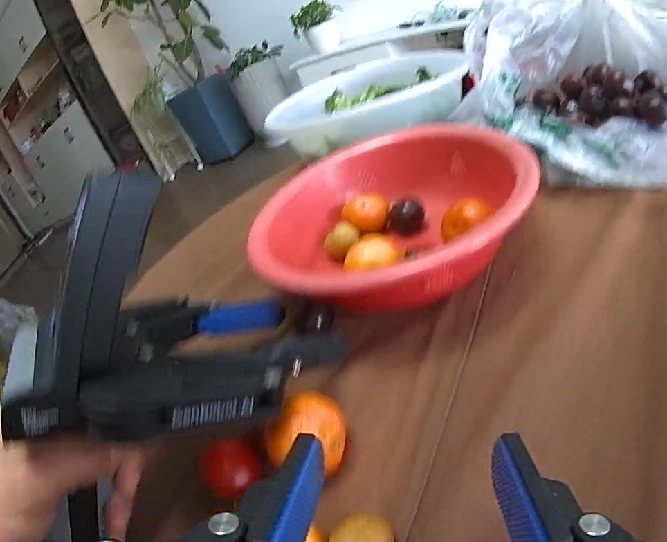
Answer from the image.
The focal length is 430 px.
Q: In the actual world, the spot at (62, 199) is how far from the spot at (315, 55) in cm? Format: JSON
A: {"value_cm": 317.7}
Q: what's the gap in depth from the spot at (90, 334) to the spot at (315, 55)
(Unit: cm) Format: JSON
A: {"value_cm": 186.0}
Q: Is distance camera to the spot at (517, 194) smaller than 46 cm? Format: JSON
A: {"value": true}
